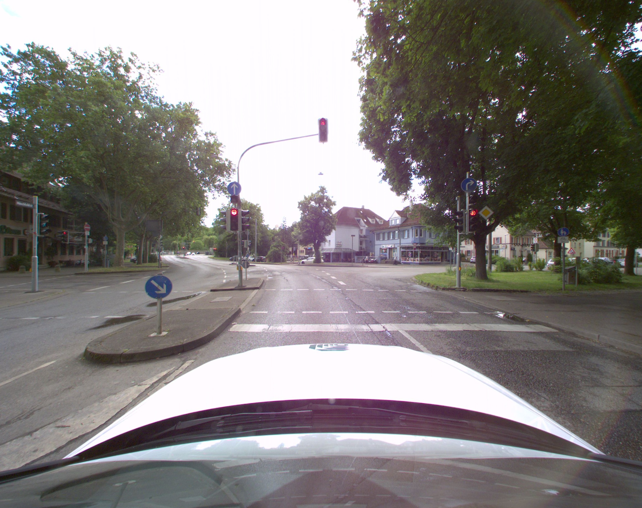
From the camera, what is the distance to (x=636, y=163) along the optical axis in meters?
8.22

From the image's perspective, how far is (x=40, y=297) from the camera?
9.19 meters

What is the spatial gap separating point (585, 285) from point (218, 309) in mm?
17659

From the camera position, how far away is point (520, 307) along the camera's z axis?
6.98m

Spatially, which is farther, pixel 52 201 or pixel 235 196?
pixel 52 201

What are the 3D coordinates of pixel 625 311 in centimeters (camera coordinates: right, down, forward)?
(830, 160, 665)

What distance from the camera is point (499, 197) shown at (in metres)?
12.1

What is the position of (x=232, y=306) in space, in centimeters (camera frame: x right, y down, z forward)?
(-244, 140, 629)

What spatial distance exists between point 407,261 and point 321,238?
17.9m

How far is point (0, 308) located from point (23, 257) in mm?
23052

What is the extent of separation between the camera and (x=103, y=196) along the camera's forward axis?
2253cm

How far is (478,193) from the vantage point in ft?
44.4

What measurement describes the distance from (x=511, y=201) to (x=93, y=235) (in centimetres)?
3865

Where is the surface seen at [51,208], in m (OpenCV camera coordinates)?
(-29.88, -4.69, 26.18)

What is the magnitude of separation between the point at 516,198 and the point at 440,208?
3584 millimetres

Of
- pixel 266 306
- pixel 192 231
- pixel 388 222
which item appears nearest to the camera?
pixel 266 306

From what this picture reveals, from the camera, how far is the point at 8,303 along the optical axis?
7.72m

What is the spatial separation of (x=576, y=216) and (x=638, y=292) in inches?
587

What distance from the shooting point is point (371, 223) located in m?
62.0

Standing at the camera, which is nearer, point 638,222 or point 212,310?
point 212,310

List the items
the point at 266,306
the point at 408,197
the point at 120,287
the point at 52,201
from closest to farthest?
the point at 266,306 < the point at 120,287 < the point at 408,197 < the point at 52,201

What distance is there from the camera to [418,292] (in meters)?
9.95

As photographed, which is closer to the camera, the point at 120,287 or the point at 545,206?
the point at 120,287
